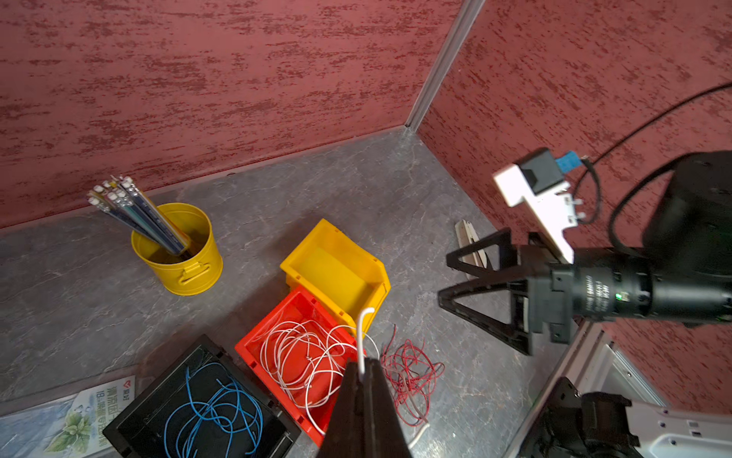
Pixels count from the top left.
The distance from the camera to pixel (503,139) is 0.70 m.
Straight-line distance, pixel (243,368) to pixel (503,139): 0.77 m.
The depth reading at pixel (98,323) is 0.37 m.
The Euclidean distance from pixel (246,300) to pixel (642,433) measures 0.62 m.
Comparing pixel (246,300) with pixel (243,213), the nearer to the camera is pixel (246,300).
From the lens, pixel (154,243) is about 0.36 m away.
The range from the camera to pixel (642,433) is 0.36 m.
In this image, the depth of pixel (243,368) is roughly 0.39 m.
